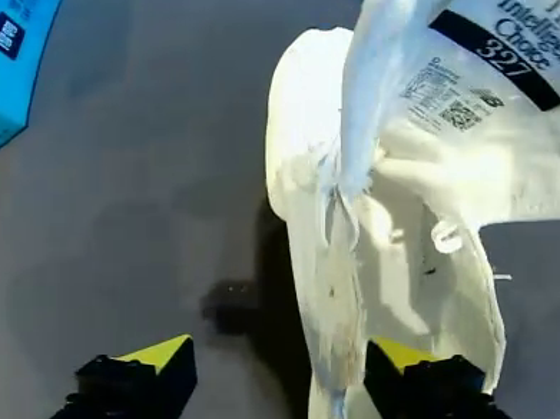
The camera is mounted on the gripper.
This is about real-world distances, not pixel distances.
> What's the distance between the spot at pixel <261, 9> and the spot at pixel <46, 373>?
15.7 in or so.
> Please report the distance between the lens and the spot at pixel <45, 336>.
The depth is 7.8 in.
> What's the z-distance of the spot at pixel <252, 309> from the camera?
That's 7.4 in.
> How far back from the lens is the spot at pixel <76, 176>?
Estimated at 8.7 in.
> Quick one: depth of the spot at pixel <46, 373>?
That's 7.6 in.
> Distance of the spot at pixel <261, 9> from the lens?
Maybe 9.2 in.
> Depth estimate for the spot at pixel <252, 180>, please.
8.0 in, roughly.
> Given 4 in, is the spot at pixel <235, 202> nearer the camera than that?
No
